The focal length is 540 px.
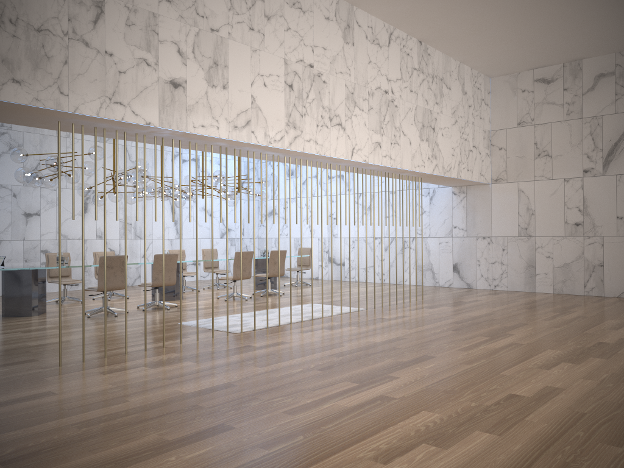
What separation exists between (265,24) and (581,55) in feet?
24.4

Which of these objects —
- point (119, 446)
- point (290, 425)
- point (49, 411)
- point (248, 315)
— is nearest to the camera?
point (119, 446)

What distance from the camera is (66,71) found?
17.1ft

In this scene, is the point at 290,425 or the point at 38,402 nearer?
the point at 290,425

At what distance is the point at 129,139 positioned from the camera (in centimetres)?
668

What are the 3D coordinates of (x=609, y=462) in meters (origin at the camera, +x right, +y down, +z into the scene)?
(1.67, 1.28, 3.03)

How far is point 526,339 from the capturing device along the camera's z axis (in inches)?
260

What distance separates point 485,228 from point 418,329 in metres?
6.27

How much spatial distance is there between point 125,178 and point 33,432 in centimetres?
307

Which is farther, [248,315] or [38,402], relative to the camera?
[248,315]

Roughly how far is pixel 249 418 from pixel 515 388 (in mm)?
2253

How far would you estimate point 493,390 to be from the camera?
175 inches

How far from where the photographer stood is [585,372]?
5030mm

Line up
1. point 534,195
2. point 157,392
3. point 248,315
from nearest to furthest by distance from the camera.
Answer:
point 157,392 < point 248,315 < point 534,195

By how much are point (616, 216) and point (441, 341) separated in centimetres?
666

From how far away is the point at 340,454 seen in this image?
10.4 feet

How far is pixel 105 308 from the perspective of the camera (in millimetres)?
5757

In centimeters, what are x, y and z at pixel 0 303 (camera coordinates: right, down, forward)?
(-616, 138, 1069)

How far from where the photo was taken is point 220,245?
55.1 feet

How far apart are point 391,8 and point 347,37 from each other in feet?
3.18

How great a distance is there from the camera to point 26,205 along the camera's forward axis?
41.0ft

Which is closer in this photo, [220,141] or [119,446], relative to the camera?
[119,446]

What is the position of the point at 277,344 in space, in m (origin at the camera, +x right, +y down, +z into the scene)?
(-0.41, 1.31, 6.42)
